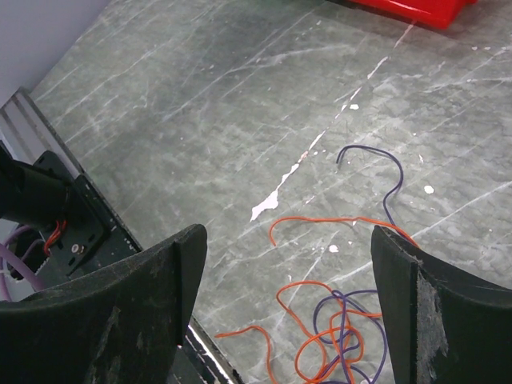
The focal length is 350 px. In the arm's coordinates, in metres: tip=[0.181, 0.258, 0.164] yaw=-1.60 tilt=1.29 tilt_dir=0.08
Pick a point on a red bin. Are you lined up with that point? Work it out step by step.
Red bin: pixel (435, 16)
Spot straight below the gripper: (361, 283)
Gap right in the picture ≈ 0.090 m
Gap up in the picture ≈ 0.224 m
Picture right, in the arm's axes = (cos(yaw), sin(yaw)) = (cos(-1.60), sin(-1.60)) = (-0.029, -1.000)
Picture up, in the arm's axes = (-sin(yaw), cos(yaw)) = (1.000, -0.029)
Move = gap right · picture right + gap up · picture up = 0.090 · (-0.029, -1.000) + 0.224 · (1.000, -0.029) = (0.221, -0.096) m
New position = tip + move = (0.181, 0.258) + (0.221, -0.096) = (0.402, 0.162) m
Distance to move = √(0.221² + (-0.096)²) = 0.241 m
Lined up (within 0.02 m)? 0.241 ≥ 0.02, so no
